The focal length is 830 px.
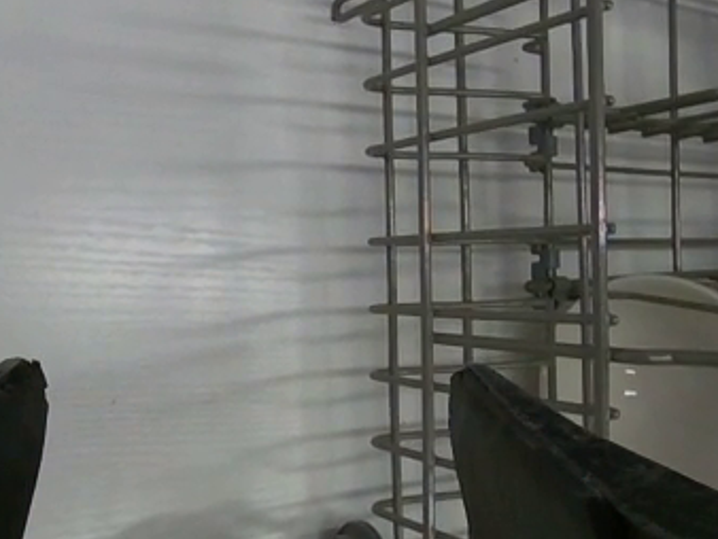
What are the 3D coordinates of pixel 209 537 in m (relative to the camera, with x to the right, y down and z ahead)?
(-0.064, 0.115, 0.350)

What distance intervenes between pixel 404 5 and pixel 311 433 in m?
0.21

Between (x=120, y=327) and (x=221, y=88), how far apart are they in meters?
0.11

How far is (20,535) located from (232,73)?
0.879ft

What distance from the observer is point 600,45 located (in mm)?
262

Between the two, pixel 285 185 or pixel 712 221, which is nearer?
pixel 285 185

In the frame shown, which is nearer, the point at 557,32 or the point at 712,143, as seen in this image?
the point at 557,32

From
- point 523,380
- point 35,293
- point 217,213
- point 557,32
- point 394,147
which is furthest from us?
point 557,32

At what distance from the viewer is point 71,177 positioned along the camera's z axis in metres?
0.32

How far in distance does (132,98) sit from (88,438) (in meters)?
0.14

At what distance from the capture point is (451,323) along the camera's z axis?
1.398 feet

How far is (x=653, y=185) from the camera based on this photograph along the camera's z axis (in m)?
0.52

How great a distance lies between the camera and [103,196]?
32.8 centimetres

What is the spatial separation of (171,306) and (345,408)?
101 millimetres

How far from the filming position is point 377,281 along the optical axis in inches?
16.01

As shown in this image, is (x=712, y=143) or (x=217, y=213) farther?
(x=712, y=143)

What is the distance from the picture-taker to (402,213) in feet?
1.36

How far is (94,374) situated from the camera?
1.062 ft

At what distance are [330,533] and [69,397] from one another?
141 mm

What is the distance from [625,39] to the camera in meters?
0.51

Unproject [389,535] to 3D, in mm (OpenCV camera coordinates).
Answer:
(14, 129, 403)

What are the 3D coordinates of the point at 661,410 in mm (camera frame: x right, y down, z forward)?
(142, 67, 403)

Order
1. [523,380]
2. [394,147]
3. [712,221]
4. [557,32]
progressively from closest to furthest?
[394,147], [523,380], [557,32], [712,221]
